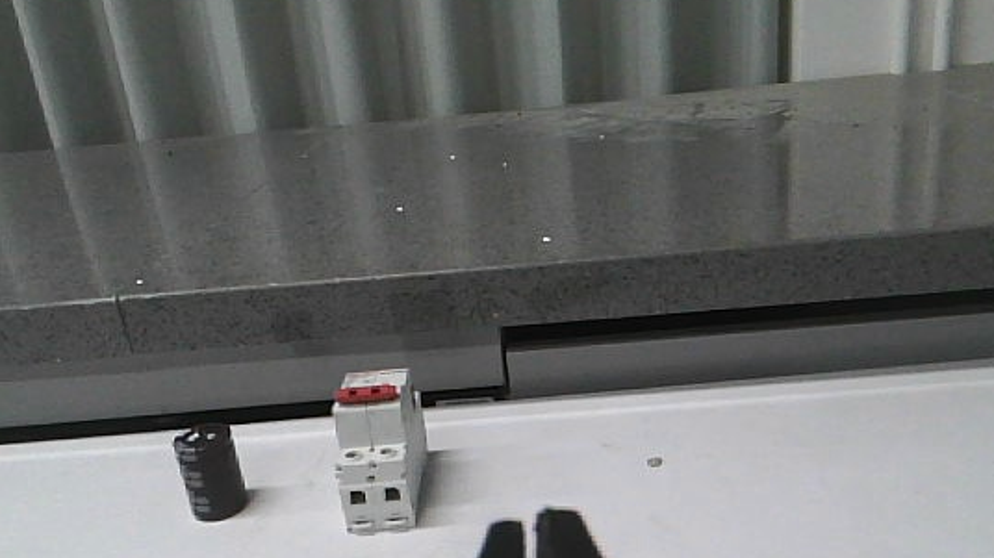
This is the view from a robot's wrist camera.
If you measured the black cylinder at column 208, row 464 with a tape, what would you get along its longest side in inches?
2.1
